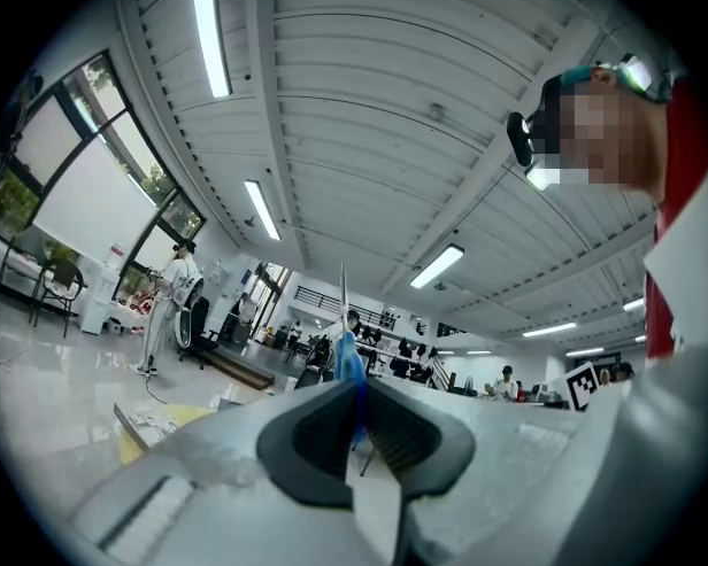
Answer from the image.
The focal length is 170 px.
Figure out whether the surface at [207, 288] or the surface at [497, 258] is nearer the camera.
1) the surface at [207, 288]
2) the surface at [497, 258]
Answer: 2
Camera-to-surface at [456, 271] range?
1) 248 cm
2) 125 cm
Answer: 1
Could you estimate how far the surface at [370, 283] is from the camera?
1) 386 cm
2) 195 cm
Answer: 1
From the camera, how far is the surface at [387, 227]?
1) 220 cm
2) 328 cm
Answer: 1
Distance, the surface at [387, 227] to the surface at [295, 380]?
1) 405 cm
2) 284 cm
3) 199 cm
Answer: 2
